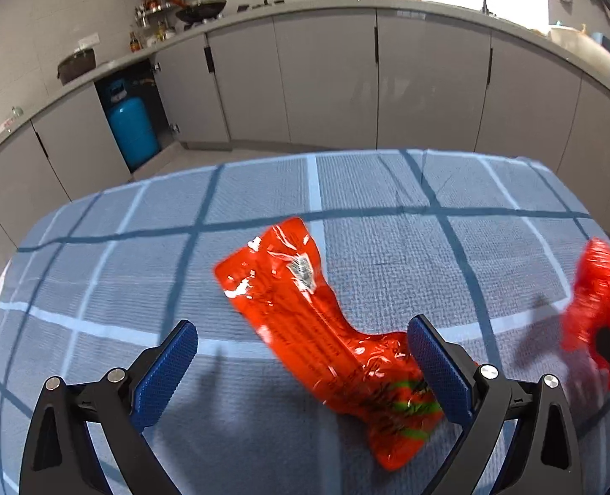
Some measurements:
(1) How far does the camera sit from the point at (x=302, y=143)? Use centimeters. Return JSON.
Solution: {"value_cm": 120.1}
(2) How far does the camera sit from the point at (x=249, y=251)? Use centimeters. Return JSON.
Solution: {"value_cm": 16.7}
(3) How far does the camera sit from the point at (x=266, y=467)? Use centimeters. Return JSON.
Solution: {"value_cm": 9.3}
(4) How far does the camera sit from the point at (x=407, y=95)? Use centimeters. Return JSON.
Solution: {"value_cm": 82.7}
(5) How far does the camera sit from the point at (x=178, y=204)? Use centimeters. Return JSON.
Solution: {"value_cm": 24.4}
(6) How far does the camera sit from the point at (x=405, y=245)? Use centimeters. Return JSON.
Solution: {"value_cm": 17.7}
